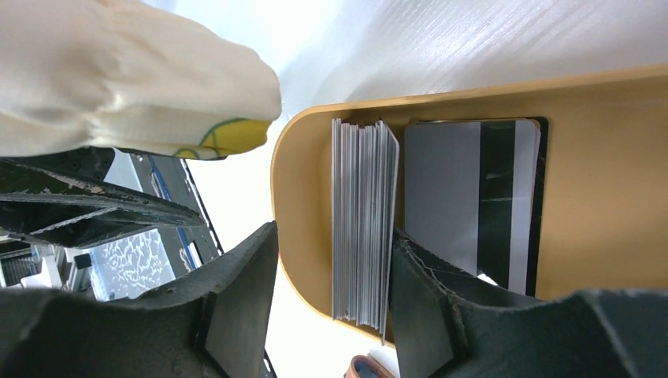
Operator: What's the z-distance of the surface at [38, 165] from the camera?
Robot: It's roughly 5.2 in from the lens.
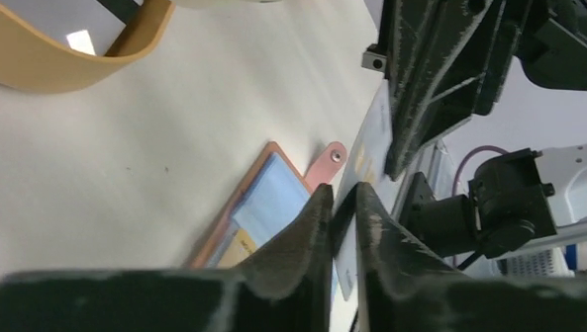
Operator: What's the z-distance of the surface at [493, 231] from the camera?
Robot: It's roughly 15.7 in from the lens.
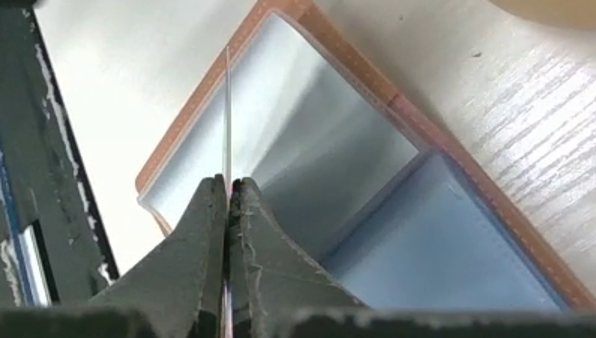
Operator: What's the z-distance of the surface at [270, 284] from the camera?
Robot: It's roughly 3.4 in from the lens.
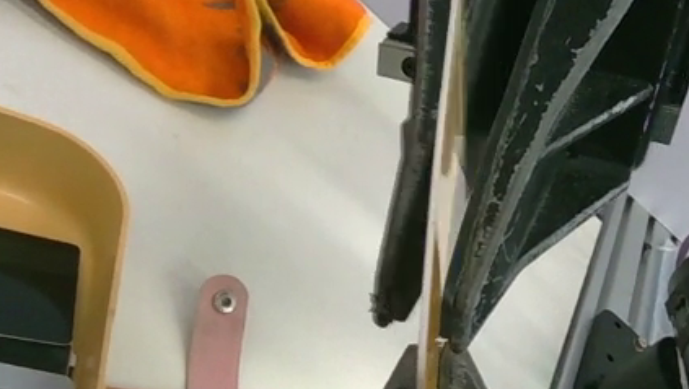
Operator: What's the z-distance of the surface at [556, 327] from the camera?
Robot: It's roughly 17.9 in from the lens.
